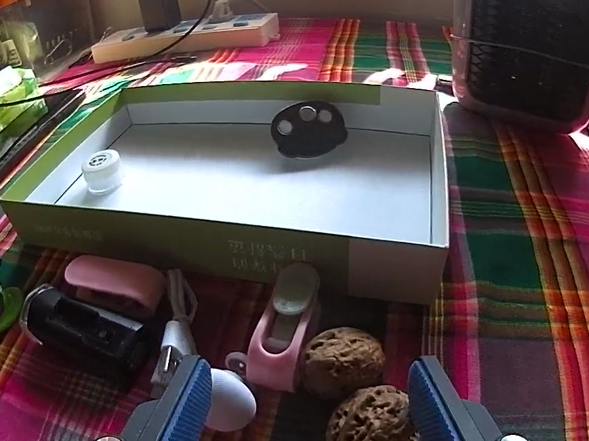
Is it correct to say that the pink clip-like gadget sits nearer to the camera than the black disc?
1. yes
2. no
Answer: 1
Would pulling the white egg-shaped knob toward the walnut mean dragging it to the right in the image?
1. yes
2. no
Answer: 1
